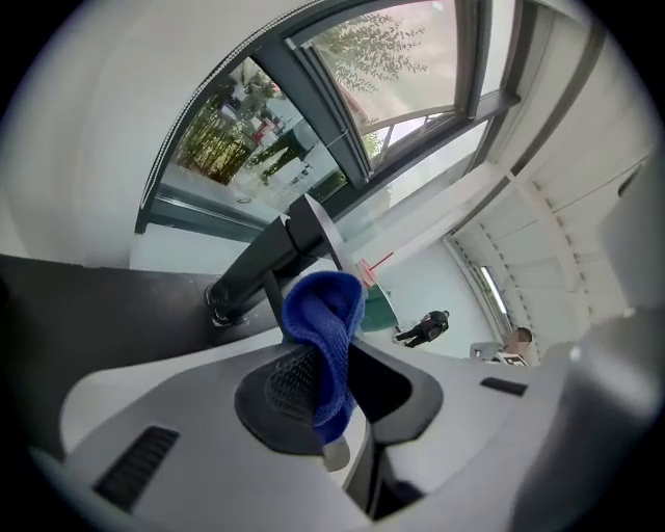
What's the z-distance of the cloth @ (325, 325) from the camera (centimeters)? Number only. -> 9
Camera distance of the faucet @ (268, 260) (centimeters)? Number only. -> 13
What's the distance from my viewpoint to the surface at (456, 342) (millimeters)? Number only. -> 3426
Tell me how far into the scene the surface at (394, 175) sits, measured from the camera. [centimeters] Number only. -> 76
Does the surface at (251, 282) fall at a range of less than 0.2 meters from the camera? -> yes
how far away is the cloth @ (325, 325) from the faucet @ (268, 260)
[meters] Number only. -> 0.08
